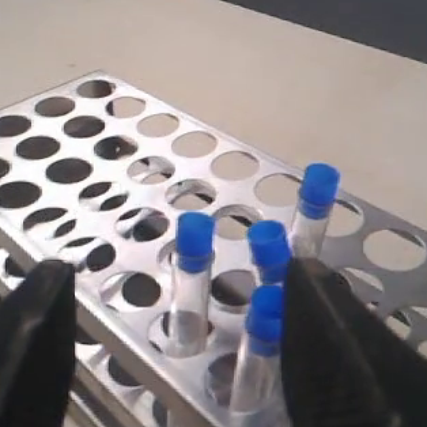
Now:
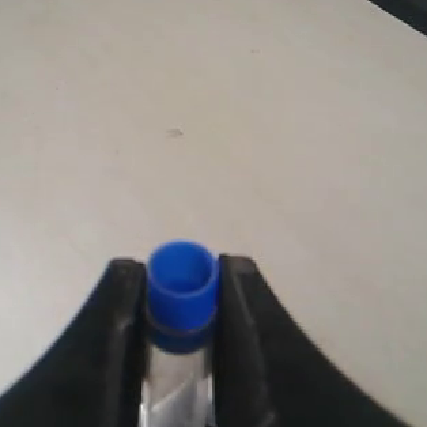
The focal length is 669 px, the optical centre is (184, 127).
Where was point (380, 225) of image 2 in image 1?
[197, 83]
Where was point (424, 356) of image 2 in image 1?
[222, 123]
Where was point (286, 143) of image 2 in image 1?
[140, 60]
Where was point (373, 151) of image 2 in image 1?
[192, 55]
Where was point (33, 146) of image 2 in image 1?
out of view
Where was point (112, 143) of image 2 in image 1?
[33, 77]
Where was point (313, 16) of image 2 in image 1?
[149, 2]
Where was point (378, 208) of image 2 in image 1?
[196, 77]
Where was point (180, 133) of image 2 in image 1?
[74, 66]
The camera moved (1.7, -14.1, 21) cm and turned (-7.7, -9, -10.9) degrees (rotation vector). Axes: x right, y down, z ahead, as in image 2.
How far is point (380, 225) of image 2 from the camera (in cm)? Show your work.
In image 1: (197, 83)
Lens distortion: small
Without the rotation = (197, 83) rotated by (7.7, 9, 10.9) degrees = (321, 4)
Parallax in y = 4 - 225 = -221 px
Pixels from centre = 4 - 127 = -123 px
Depth = (focal length * move down - pixels from centre * move ahead) / parallax = (669 * (-14.1) - (-123) * 21) / (-221) = (-9432.9 - (-2583)) / (-221) = -6849.9 / (-221) = 31.0 cm
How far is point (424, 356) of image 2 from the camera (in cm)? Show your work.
In image 1: (222, 123)
Lens distortion: small
Without the rotation = (222, 123) rotated by (7.7, 9, 10.9) degrees = (338, 50)
Parallax in y = 50 - 356 = -306 px
Pixels from centre = 50 - 127 = -77 px
Depth = (focal length * move down - pixels from centre * move ahead) / parallax = (669 * (-14.1) - (-77) * 21) / (-306) = (-9432.9 - (-1617)) / (-306) = -7815.9 / (-306) = 25.5 cm
